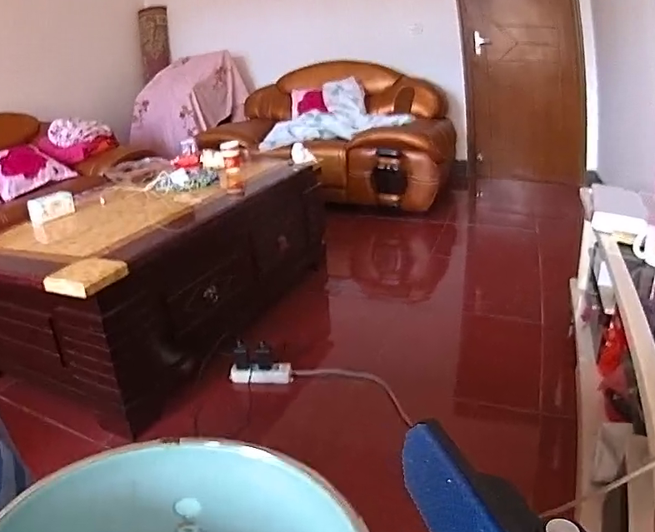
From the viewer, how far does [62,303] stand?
1.050m

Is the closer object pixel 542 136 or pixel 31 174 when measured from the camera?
pixel 31 174

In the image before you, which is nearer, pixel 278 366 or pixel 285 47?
pixel 278 366

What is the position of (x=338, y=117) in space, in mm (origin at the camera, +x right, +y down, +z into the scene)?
(88, -835, 2857)

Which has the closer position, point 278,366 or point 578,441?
point 578,441

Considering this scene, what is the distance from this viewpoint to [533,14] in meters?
3.108

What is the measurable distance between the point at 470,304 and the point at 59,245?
1.359m

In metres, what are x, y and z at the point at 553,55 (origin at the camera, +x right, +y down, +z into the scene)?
(1.667, -1.441, 3.166)

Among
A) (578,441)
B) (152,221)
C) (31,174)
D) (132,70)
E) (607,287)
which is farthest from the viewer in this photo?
(132,70)

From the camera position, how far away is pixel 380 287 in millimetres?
1937

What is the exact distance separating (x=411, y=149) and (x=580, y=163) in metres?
1.632

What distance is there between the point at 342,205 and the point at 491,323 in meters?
1.399

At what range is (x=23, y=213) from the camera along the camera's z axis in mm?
2043

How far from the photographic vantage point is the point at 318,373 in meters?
1.419

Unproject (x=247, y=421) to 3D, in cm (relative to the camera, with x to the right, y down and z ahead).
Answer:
(-18.6, 38.3, 121.8)

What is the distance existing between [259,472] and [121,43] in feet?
14.199

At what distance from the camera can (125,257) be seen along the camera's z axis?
111.5cm

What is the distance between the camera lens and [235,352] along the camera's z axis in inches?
55.99

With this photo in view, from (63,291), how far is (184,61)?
3.370m

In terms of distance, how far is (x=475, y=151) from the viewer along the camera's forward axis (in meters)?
3.590

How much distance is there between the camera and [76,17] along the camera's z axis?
3.306m

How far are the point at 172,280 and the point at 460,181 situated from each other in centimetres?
265.0

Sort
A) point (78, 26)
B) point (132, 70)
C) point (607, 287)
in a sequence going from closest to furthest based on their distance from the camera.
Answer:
point (607, 287) < point (78, 26) < point (132, 70)
